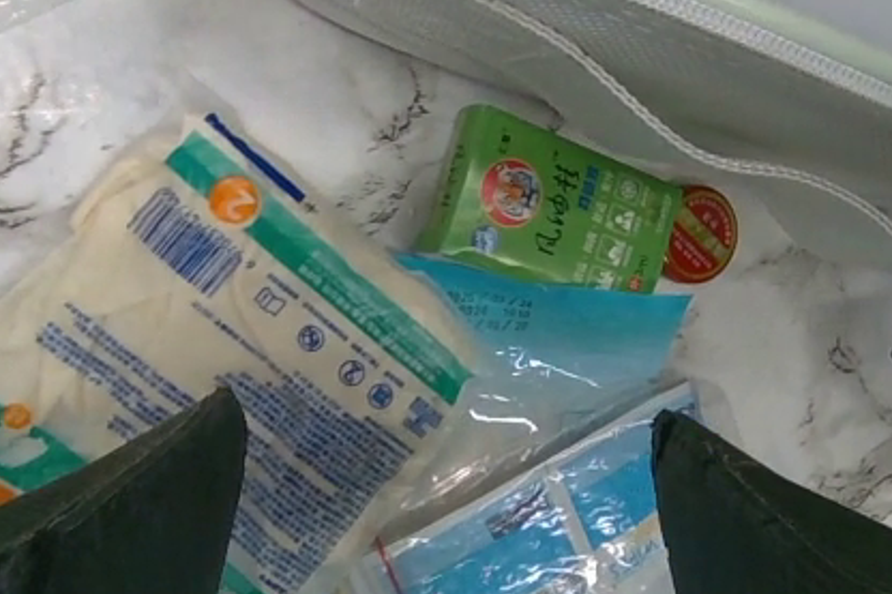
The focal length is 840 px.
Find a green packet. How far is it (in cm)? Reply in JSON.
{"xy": [532, 204], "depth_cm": 19.0}
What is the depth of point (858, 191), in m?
0.18
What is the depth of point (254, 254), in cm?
17.3
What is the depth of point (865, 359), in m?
0.26
